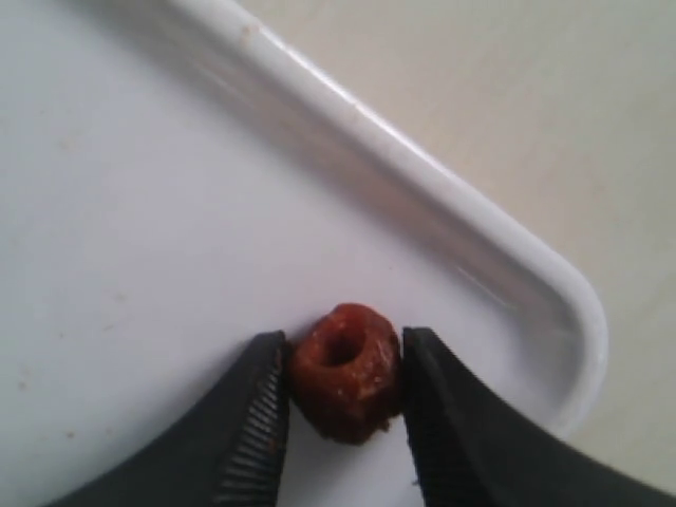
The real-world distance between the spot at (x=394, y=71) and the spot at (x=443, y=86) is approximately 1.1 cm.
In the depth comparison of the spot at (x=194, y=16) and the spot at (x=417, y=258), the closer one is the spot at (x=194, y=16).
The distance from the camera to the spot at (x=394, y=71) is 10.7 cm.
The z-distance from the camera to the spot at (x=108, y=336) is 11.4 cm.
